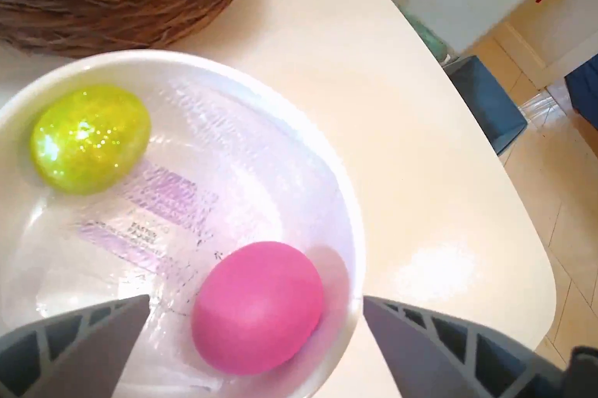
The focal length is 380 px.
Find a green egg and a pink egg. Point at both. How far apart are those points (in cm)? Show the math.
Green egg: at (89, 138), depth: about 12.0 cm
Pink egg: at (261, 301), depth: about 11.6 cm
Gap in the image plane: about 7.6 cm
Depth gap = 12.0 - 11.6 = 0.4 cm
Distance = sqrt(gap in the image plane^2 + depth gap^2) = sqrt(7.6^2 + 0.4^2) = 7.6 cm
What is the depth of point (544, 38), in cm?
195.4
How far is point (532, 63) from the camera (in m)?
2.091
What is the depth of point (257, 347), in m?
0.113
